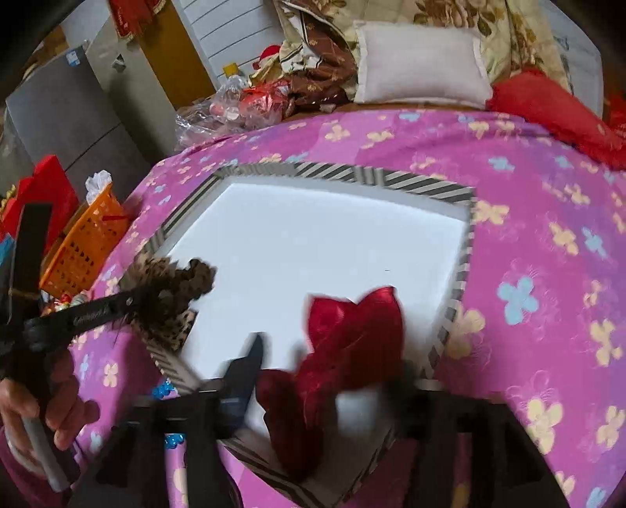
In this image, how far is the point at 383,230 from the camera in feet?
0.647

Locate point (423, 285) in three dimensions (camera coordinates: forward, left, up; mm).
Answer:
(160, -77, -5)

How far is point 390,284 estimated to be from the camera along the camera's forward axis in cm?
16.7

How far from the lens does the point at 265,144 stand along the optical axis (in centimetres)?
42.8

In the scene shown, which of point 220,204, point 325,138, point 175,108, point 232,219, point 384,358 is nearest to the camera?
point 384,358

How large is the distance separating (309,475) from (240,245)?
214mm

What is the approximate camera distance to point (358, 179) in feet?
0.689

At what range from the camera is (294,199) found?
25.9cm

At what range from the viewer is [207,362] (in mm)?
173

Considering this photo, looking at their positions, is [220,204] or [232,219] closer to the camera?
[232,219]

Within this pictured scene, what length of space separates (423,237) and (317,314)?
11.0 centimetres

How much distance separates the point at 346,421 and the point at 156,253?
0.984ft

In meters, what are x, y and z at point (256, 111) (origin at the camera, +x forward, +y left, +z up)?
(0.594, 0.178, 0.509)

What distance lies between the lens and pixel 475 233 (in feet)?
0.561

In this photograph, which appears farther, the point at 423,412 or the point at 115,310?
the point at 115,310

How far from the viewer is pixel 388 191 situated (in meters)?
0.202
